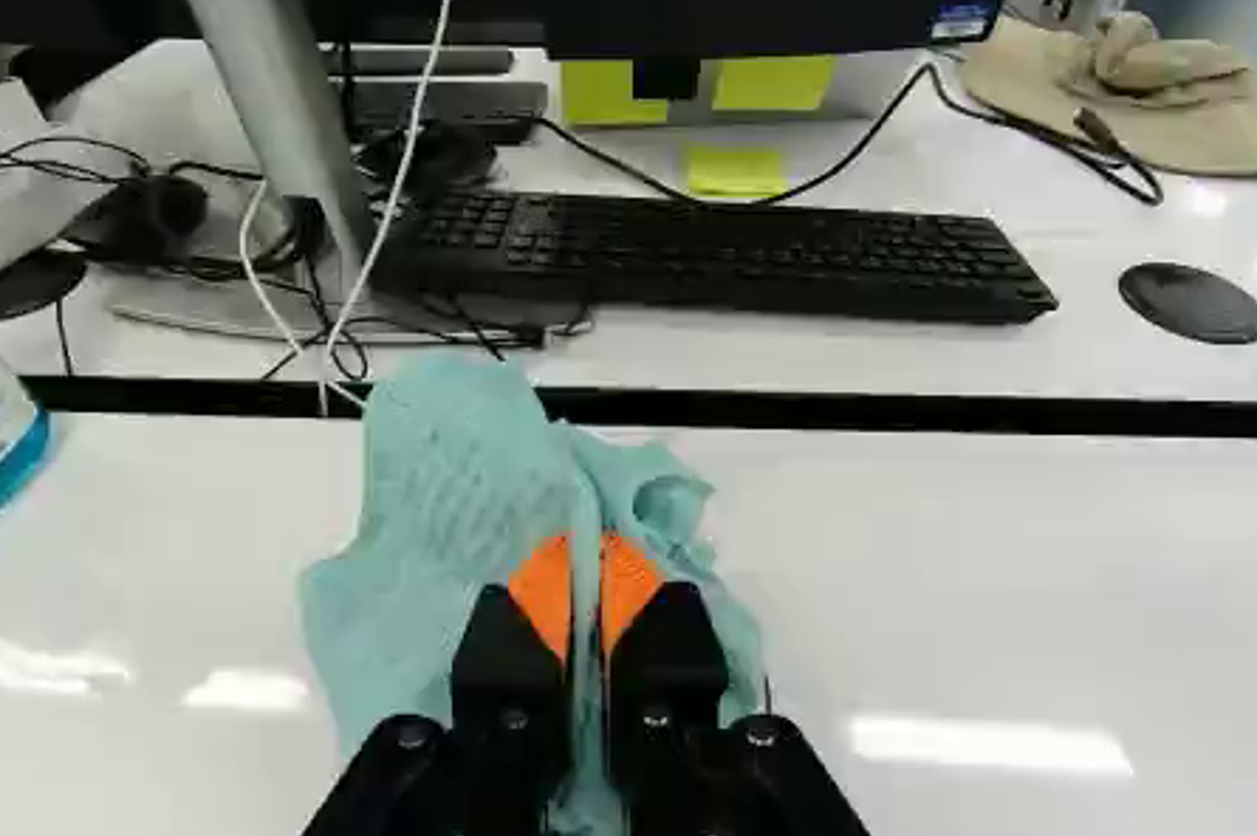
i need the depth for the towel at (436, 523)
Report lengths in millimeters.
190 mm

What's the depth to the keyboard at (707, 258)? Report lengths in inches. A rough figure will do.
18 in

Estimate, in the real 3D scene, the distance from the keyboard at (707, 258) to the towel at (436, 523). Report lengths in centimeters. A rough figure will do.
32 cm

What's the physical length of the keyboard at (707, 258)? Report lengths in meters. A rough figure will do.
0.43 m

